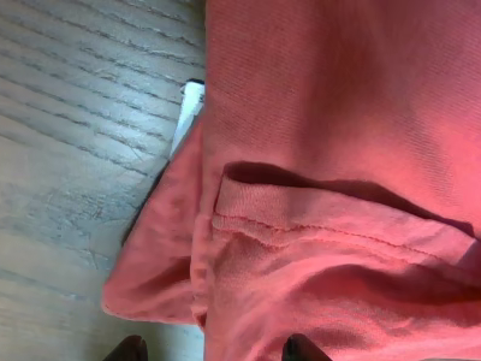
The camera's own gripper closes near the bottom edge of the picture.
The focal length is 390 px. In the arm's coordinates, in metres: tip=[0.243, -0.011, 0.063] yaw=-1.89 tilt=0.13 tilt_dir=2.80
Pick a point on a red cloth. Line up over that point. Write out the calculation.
Red cloth: pixel (369, 218)
Going straight down, the gripper lands at: (214, 218)
Offset right in the image ≈ 0.057 m
Offset up in the image ≈ 0.002 m
Image right, in the arm's axes = (cos(yaw), sin(yaw)) = (cos(-1.89), sin(-1.89)) = (-0.314, -0.949)
Image up, in the arm's axes = (-sin(yaw), cos(yaw)) = (0.949, -0.314)
Move = offset right × image right + offset up × image up = 0.057 × (-0.314, -0.949) + 0.002 × (0.949, -0.314) = (-0.016, -0.055) m
Goal = tip + move = (0.243, -0.011) + (-0.016, -0.055) = (0.227, -0.066) m
Distance to move = √((-0.016)² + (-0.055)²) = 0.057 m
Lined up before the move (within 0.02 m)? 0.057 ≥ 0.02, so no
